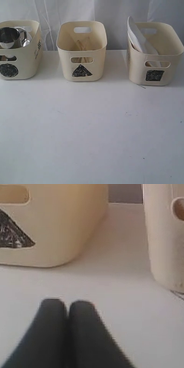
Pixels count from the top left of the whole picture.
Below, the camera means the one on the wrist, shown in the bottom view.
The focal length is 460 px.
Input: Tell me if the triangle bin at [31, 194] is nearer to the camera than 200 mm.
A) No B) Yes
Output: A
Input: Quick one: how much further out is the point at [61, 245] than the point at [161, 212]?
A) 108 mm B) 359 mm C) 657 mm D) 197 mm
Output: A
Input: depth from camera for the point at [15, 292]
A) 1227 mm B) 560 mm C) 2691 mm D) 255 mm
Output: B
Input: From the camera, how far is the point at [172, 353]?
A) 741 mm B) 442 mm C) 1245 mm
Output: B
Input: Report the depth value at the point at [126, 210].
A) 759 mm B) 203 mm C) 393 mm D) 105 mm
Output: A
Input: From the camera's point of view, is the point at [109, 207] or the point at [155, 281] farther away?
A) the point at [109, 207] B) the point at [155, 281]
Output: A
